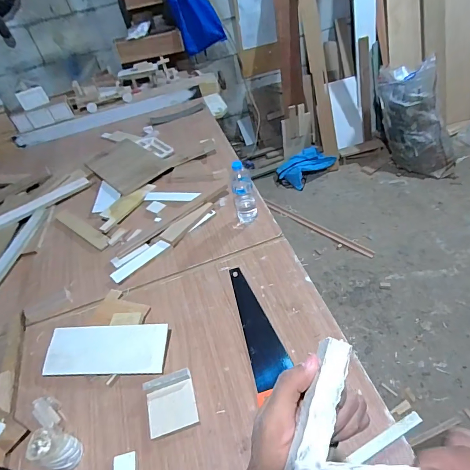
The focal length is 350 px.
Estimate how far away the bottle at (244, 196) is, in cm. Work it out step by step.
Edges: (236, 160), (249, 223)
Real size ≈ 20.4 cm
Size in pixels = √((249 - 236)² + (223 - 160)²) = 64 px
Distance from the camera = focal length · real size / size in pixels = 350 · 20.4 / 64 = 111.6 cm
